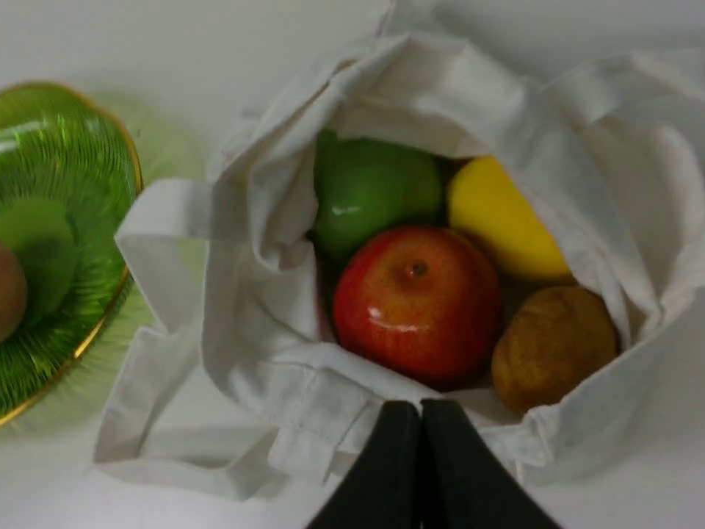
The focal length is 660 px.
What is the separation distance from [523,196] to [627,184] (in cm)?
5.7

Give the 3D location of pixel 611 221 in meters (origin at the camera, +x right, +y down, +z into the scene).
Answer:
(0.120, -0.020, 0.303)

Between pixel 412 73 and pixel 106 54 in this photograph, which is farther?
pixel 106 54

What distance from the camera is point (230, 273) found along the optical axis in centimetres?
32.3

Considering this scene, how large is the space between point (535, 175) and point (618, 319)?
0.243 feet

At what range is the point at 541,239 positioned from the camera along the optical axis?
1.076ft

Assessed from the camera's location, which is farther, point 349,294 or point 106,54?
point 106,54

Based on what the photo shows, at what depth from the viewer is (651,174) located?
1.076 ft

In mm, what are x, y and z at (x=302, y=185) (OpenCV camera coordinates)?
(-25, -40, 337)

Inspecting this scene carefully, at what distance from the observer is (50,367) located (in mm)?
373

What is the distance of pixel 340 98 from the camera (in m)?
0.310

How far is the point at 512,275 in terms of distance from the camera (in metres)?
0.337

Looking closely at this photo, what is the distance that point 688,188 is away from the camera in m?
0.306

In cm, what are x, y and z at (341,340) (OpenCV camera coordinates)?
(-0.6, 3.7, 32.5)

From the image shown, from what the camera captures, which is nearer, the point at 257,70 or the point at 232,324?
the point at 232,324

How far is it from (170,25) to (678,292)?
37.5 cm

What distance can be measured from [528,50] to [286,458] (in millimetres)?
275

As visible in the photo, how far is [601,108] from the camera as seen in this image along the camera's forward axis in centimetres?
32.2

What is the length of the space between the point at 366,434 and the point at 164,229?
0.404ft

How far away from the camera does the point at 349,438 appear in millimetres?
279

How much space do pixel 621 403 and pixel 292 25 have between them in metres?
0.317
